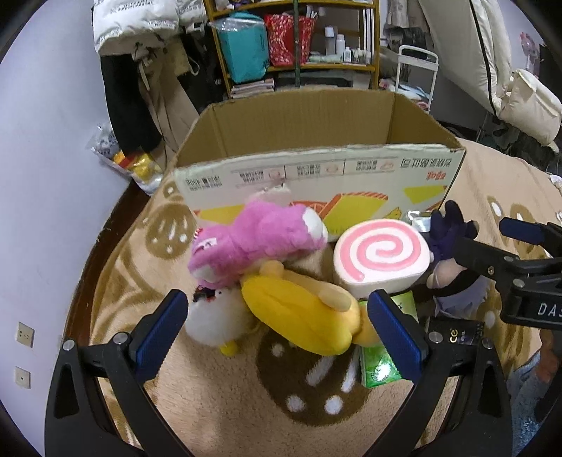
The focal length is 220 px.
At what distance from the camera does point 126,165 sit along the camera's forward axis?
0.763 meters

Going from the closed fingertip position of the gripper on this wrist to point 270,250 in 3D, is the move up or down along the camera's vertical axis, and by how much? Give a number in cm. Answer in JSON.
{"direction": "up", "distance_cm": 2.1}

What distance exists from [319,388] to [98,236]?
43.79 inches

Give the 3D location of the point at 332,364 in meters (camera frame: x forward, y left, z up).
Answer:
(0.153, -0.046, -0.114)

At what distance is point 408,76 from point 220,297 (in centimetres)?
123.2

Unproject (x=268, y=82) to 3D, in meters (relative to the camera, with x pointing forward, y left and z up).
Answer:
(0.785, 0.039, 0.637)

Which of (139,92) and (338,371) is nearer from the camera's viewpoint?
(338,371)

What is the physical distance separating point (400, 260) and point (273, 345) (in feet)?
0.414

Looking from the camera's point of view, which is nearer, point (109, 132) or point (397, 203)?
point (397, 203)

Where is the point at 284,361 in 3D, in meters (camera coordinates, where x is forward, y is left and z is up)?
(0.160, -0.005, -0.113)

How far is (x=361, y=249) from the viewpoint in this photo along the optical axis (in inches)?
6.00

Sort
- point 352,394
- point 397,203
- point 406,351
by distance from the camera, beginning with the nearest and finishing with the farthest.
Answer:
point 406,351 < point 352,394 < point 397,203

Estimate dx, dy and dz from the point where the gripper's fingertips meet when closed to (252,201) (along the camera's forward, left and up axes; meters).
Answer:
(0.026, 0.018, 0.055)

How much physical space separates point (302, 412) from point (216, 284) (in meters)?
0.132

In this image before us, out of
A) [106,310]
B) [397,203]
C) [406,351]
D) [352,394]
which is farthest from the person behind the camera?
[106,310]

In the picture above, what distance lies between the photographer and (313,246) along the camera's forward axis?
0.431ft

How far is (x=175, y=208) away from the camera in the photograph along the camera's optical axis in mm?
296

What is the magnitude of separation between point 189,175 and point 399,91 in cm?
94.7

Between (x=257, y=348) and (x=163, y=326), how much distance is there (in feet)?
0.382

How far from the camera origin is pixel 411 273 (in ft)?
0.442

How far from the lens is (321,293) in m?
0.118

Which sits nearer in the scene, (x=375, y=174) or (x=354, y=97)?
(x=375, y=174)

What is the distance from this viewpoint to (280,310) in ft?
0.392

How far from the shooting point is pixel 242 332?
0.543 feet

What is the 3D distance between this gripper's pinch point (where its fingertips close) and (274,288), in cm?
0.3

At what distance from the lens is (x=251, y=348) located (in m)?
0.170

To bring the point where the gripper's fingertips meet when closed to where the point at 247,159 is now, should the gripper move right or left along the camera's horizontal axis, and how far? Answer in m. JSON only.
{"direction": "left", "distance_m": 0.019}
